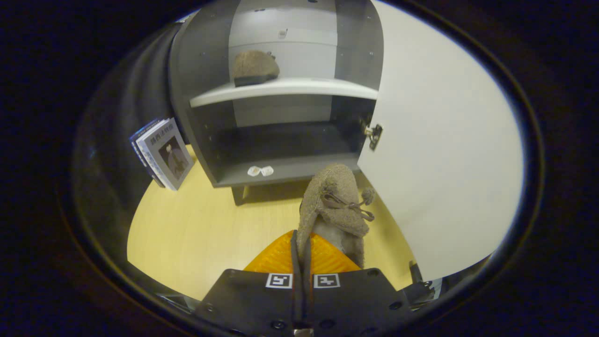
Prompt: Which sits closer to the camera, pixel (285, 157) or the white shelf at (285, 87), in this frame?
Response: Looking at pixel (285, 157) and the white shelf at (285, 87), the camera sits closer to the white shelf at (285, 87).

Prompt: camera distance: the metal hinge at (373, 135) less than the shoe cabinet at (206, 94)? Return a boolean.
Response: false

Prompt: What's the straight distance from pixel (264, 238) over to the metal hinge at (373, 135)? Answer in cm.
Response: The distance of pixel (264, 238) from the metal hinge at (373, 135) is about 36.3 cm.

